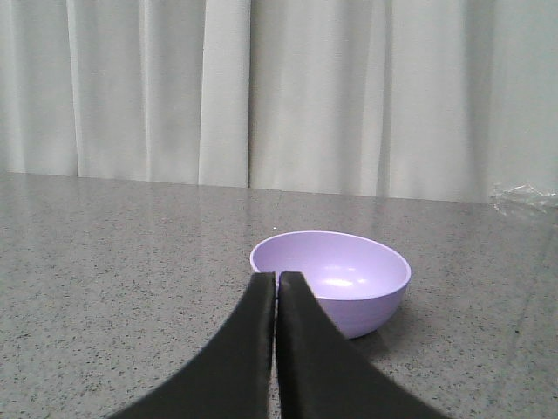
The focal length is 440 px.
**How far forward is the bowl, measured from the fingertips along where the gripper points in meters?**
around 0.257 metres

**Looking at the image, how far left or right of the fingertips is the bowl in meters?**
0.061 metres to the right

